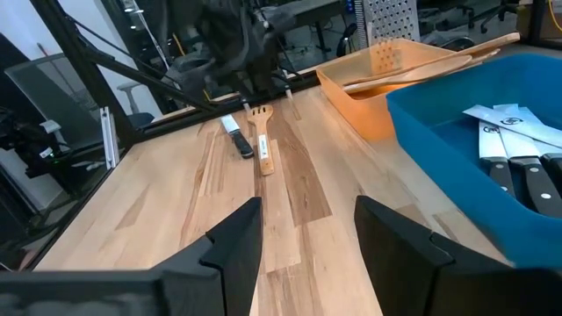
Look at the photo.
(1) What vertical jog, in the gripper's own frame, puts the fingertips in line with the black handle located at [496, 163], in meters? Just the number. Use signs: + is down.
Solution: 0.052
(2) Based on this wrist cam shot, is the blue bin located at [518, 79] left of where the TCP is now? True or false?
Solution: false
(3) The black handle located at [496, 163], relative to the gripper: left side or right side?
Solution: right
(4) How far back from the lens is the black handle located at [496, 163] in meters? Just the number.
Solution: 0.290
